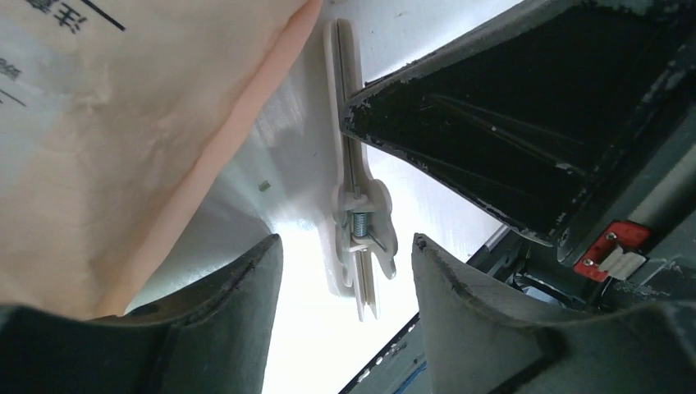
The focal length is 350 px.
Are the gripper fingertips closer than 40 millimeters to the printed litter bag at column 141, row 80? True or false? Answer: false
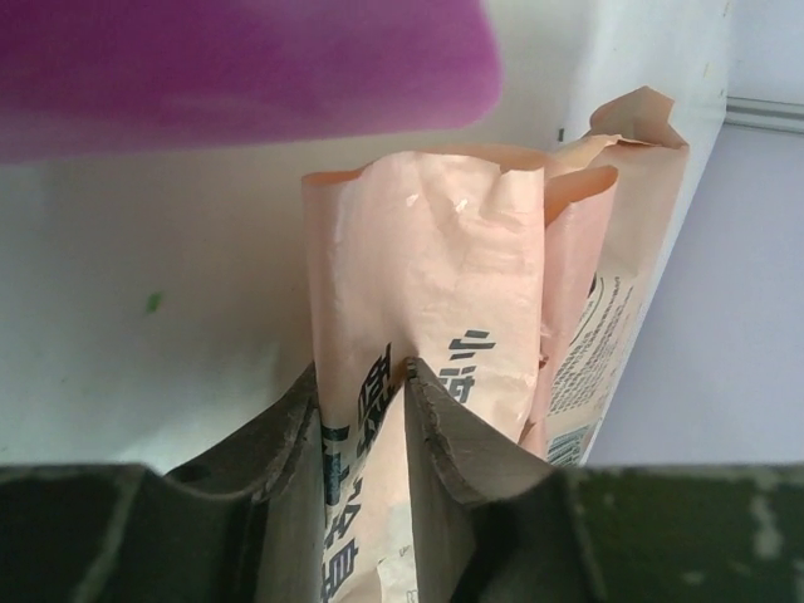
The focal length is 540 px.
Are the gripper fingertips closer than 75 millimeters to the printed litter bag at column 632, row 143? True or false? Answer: false
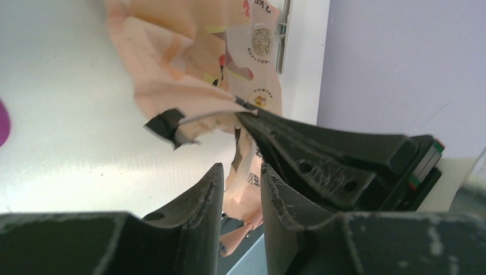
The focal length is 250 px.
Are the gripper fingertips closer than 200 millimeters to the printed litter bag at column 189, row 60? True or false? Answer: true
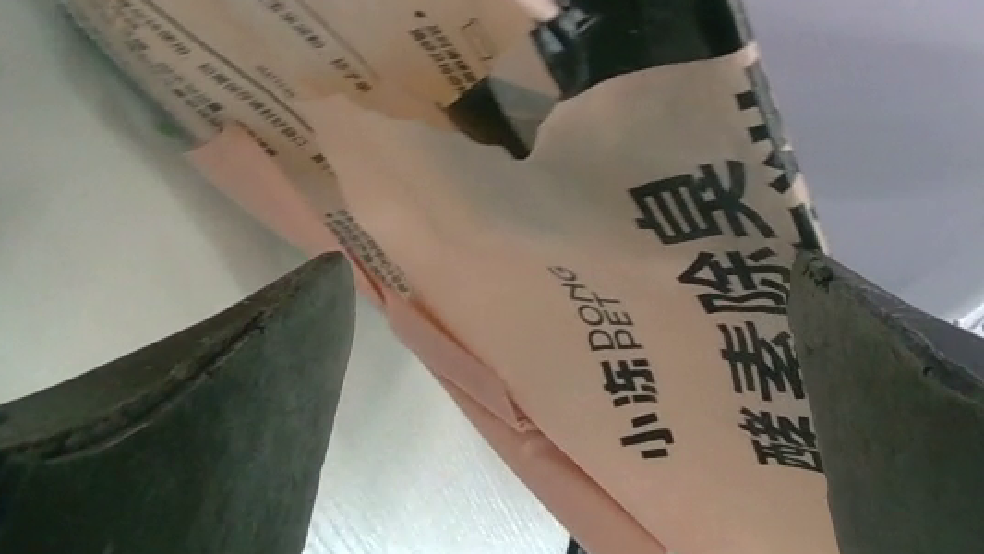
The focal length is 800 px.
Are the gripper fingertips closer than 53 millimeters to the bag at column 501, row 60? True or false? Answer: true
